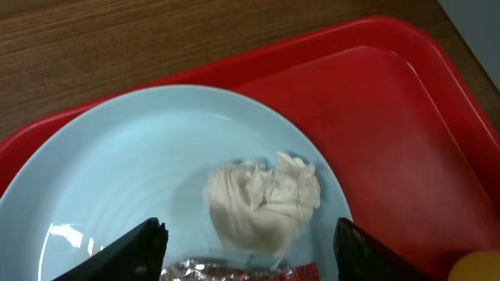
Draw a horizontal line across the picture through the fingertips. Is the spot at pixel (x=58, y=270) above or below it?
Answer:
below
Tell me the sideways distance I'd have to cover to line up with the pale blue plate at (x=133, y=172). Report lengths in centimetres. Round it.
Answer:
7 centimetres left
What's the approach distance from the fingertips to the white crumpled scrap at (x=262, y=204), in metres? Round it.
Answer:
0.05 metres
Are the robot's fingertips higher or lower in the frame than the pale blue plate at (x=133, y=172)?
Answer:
lower
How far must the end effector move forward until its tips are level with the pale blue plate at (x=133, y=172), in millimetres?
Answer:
57 millimetres
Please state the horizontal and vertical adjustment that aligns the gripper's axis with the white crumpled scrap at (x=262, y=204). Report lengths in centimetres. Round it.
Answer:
1 centimetre right, 3 centimetres down
